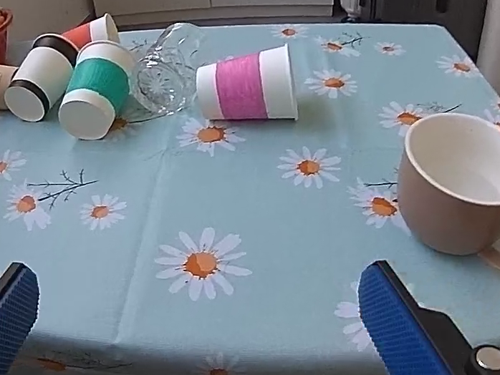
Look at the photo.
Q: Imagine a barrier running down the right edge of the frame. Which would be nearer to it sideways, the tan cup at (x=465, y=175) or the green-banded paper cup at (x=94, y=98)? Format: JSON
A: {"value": "the tan cup"}
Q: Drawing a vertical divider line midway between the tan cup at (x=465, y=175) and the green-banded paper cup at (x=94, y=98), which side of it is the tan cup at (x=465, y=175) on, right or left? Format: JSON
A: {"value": "right"}
